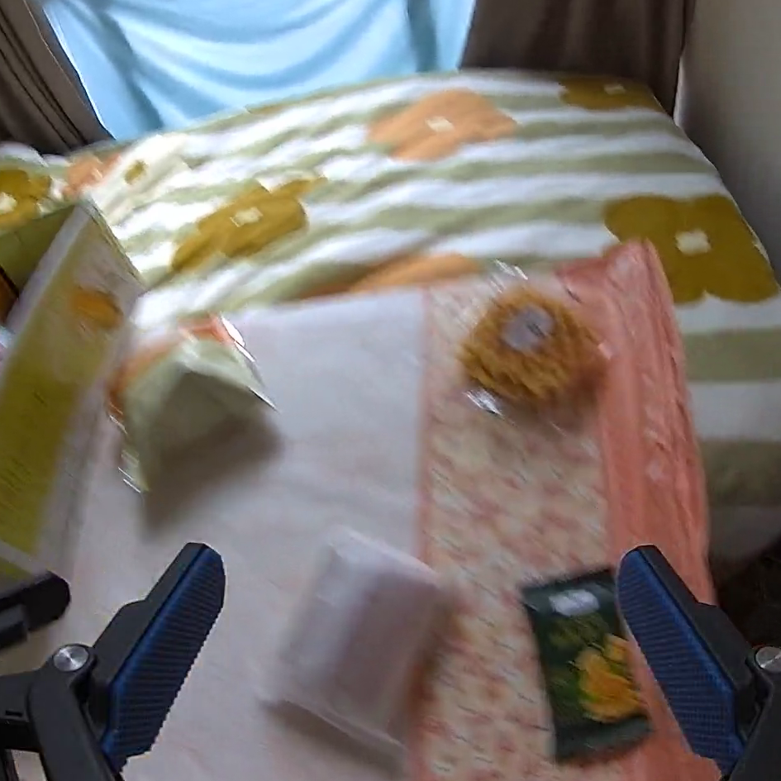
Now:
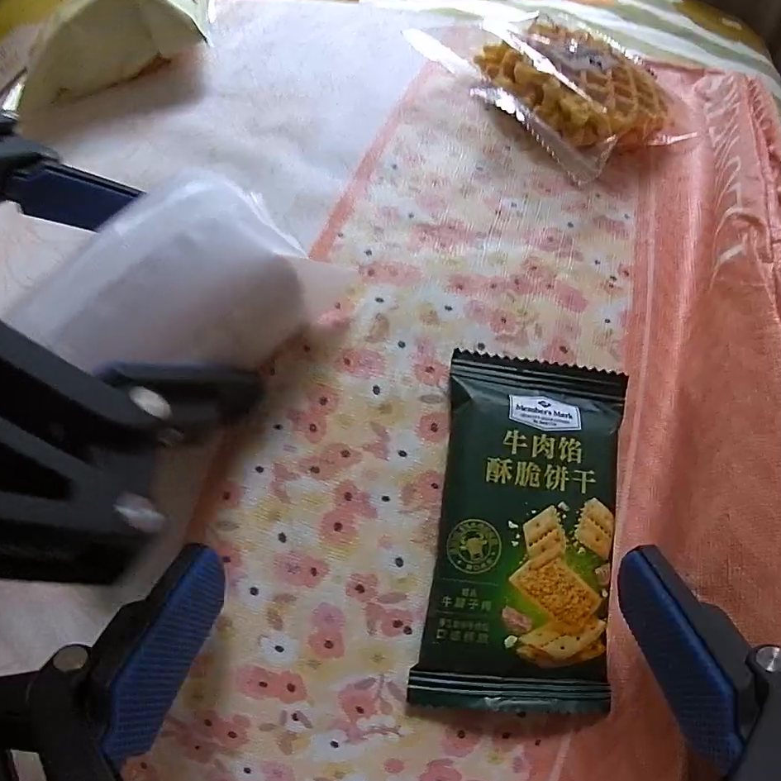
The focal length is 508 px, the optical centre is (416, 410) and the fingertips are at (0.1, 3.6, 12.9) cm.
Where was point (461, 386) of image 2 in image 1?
[527, 604]
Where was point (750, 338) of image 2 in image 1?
[667, 532]
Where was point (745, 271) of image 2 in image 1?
[659, 486]
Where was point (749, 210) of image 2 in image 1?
[655, 434]
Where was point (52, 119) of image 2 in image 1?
[173, 481]
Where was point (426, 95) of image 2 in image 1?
[438, 403]
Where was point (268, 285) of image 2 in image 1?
[422, 597]
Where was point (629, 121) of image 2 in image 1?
[571, 371]
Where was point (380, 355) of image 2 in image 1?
[480, 602]
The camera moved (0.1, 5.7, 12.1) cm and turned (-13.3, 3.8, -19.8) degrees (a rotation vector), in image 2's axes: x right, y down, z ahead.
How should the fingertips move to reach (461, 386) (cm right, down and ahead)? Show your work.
In image 1: (527, 604)
Lens distortion: too large to triangulate
Depth by eye: about 13.7 cm
Right of the camera = (x - centre x) * depth / focal length = (461 - 416) * 13.7 / 508 = 1.2 cm
Down from the camera = (y - centre y) * depth / focal length = (386 - 410) * 13.7 / 508 = -0.6 cm
From the fingertips = (right, down, depth) - fingertips = (1.2, -0.6, 13.7) - (0.1, 3.6, 12.9) = (1.1, -4.2, 0.8) cm
Is that point where the fingertips would close? no
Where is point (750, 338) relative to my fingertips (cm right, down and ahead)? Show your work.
In image 1: (667, 532)
Lens distortion: too large to triangulate
Depth by eye: about 11.0 cm
Right of the camera: about 8.7 cm
Down from the camera: about -1.9 cm
From the fingertips = (right, down, depth) - fingertips = (8.7, -1.9, 11.0) - (0.1, 3.6, 12.9) = (8.6, -5.5, -1.9) cm
Is that point where the fingertips would close? no
